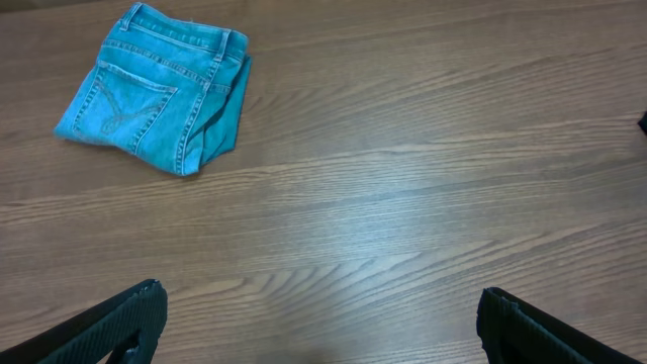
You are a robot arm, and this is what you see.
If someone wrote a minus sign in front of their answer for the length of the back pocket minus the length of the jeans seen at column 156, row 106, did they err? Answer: no
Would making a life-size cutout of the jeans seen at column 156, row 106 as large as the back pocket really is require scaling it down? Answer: yes
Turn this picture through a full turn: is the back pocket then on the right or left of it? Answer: left
